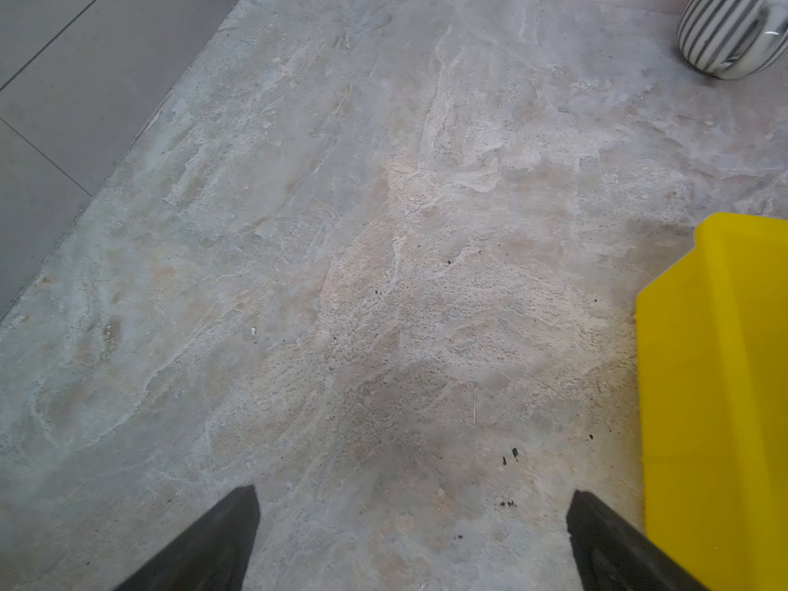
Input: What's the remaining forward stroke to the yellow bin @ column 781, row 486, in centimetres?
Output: 6.0 centimetres
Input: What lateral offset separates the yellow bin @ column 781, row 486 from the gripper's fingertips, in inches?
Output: right: 8.0 inches
